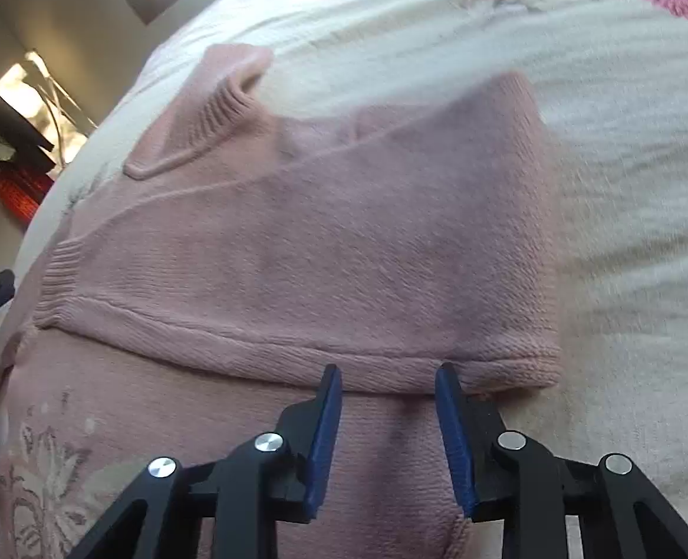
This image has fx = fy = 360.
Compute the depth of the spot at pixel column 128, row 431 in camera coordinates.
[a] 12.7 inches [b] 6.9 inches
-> b
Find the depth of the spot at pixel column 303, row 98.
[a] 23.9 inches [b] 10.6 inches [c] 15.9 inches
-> b
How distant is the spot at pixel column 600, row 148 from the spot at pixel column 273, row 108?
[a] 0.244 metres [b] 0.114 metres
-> a
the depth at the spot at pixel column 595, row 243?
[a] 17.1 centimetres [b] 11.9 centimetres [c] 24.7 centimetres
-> b
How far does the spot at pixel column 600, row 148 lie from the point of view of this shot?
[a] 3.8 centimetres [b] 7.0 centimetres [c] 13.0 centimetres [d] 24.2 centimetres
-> c
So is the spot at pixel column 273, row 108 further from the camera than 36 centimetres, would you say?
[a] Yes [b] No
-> b
